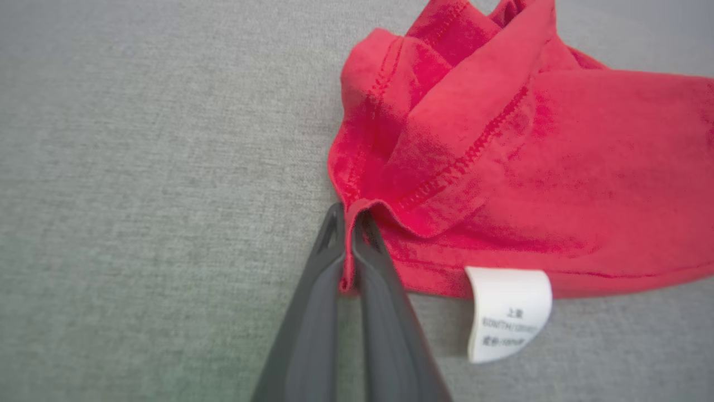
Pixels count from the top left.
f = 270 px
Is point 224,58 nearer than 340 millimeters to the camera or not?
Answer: Yes
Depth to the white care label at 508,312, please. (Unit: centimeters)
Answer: 8.1 centimeters from the camera.
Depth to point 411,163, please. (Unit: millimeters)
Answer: Estimated at 95 millimeters.
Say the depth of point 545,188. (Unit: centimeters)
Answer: Maybe 11.5 centimeters.
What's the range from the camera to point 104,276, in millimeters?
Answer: Depth: 86 millimeters.
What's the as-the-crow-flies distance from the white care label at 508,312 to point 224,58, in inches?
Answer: I get 6.7 inches.
